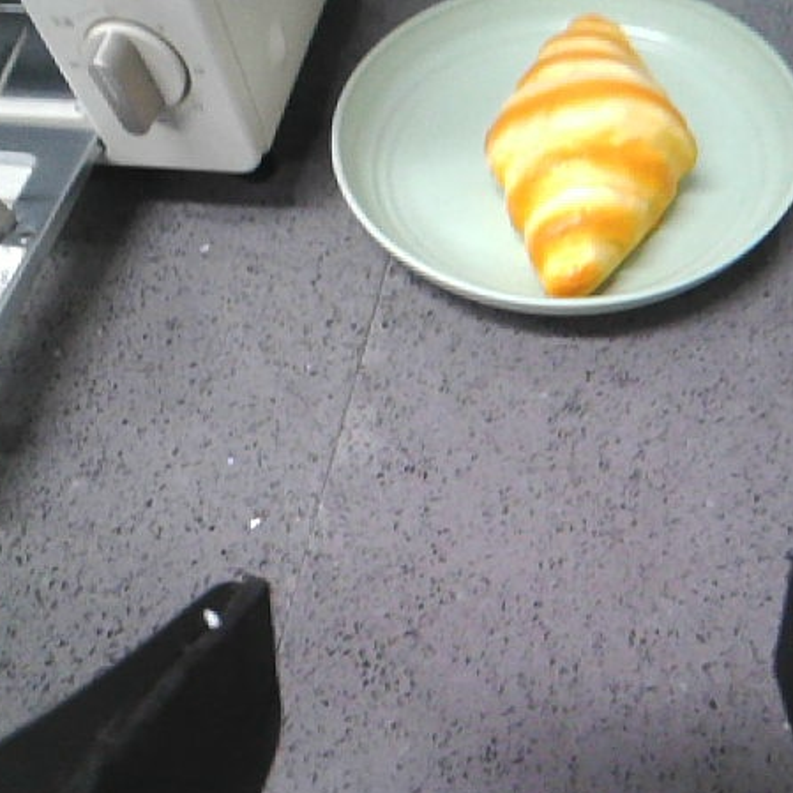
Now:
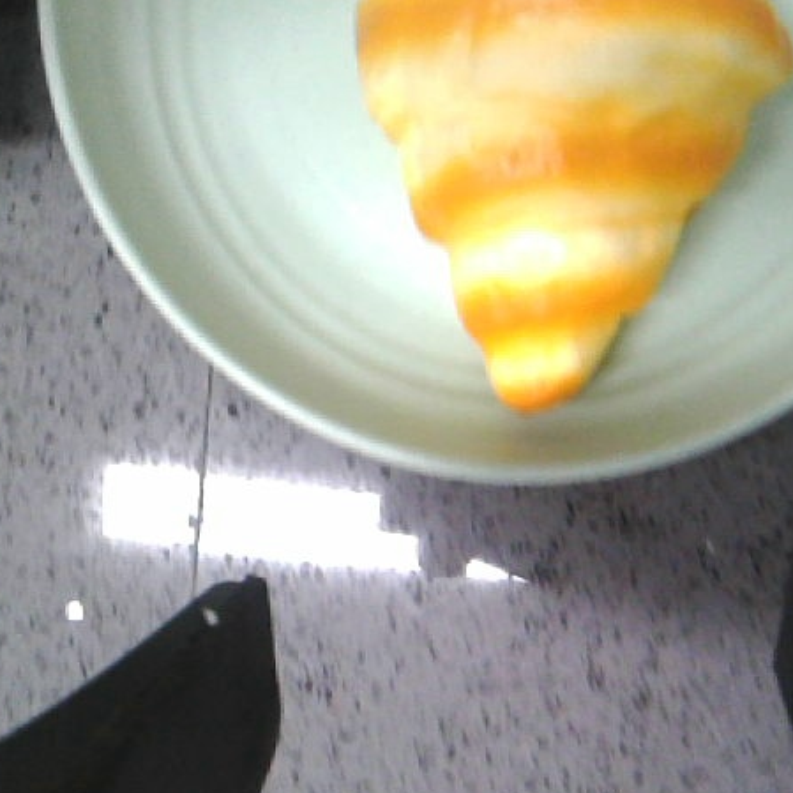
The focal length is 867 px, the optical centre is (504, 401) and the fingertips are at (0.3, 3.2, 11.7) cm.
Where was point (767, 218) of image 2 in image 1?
[693, 240]
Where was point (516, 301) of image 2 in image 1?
[563, 222]
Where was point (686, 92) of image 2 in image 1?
[647, 132]
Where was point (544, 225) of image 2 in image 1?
[578, 185]
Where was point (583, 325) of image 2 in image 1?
[597, 237]
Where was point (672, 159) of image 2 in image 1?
[641, 166]
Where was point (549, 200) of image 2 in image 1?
[581, 174]
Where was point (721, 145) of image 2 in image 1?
[664, 171]
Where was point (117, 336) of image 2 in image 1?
[323, 289]
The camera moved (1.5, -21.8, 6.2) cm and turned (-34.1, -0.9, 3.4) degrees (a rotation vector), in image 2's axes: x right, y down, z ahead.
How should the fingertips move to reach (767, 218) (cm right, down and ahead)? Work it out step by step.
Same point in image 1: (693, 240)
Lens distortion: small
Without the rotation = (693, 240) rotated by (34.1, 0.9, -3.4) degrees = (751, -476)
Parallax in y = -476 - 218 = -694 px
Pixels from centre = -476 - 401 = -877 px
Depth = (focal length * move down - pixels from centre * move ahead) / parallax = (867 * (-21.8) - (-877) * 6.2) / (-694) = (-18900.6 - (-5437.4)) / (-694) = -13463.2 / (-694) = 19.4 cm
Right of the camera = (x - centre x) * depth / focal length = (767 - 504) * 19.4 / 867 = 5.9 cm
Down from the camera = (y - centre y) * depth / focal length = (218 - 401) * 19.4 / 867 = -4.1 cm
From the fingertips = (right, down, depth) - fingertips = (5.9, -4.1, 19.4) - (0.3, 3.2, 11.7) = (5.6, -7.3, 7.7) cm
Would the fingertips close on that exact spot? no
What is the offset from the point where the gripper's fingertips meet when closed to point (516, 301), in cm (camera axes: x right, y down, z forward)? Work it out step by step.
Same point in image 1: (563, 222)
Lens distortion: small
Without the rotation = (563, 222) rotated by (34.1, 0.9, -3.4) degrees = (569, -496)
Parallax in y = -496 - 301 = -797 px
Pixels from centre = -496 - 401 = -897 px
Depth = (focal length * move down - pixels from centre * move ahead) / parallax = (867 * (-21.8) - (-897) * 6.2) / (-797) = (-18900.6 - (-5561.4)) / (-797) = -13339.2 / (-797) = 16.7 cm
Right of the camera = (x - centre x) * depth / focal length = (516 - 504) * 16.7 / 867 = 0.2 cm
Down from the camera = (y - centre y) * depth / focal length = (301 - 401) * 16.7 / 867 = -1.9 cm
From the fingertips = (right, down, depth) - fingertips = (0.2, -1.9, 16.7) - (0.3, 3.2, 11.7) = (-0.1, -5.1, 5.0) cm
Would the fingertips close on that exact spot? no
